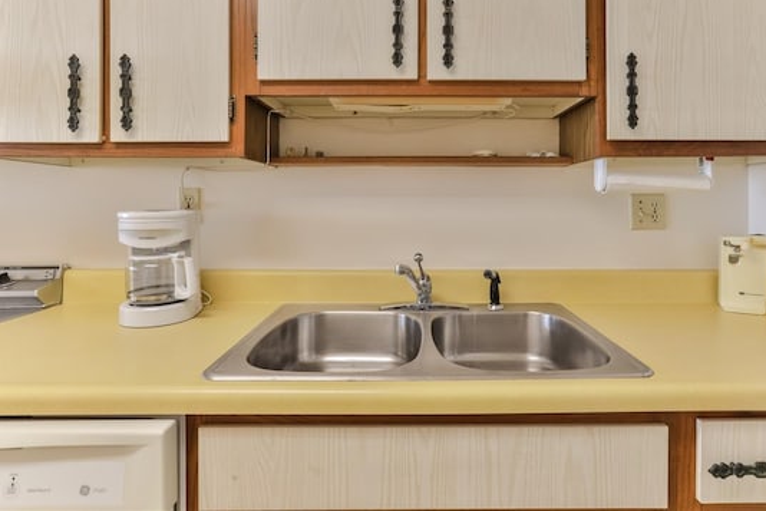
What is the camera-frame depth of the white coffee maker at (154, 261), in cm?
126.4
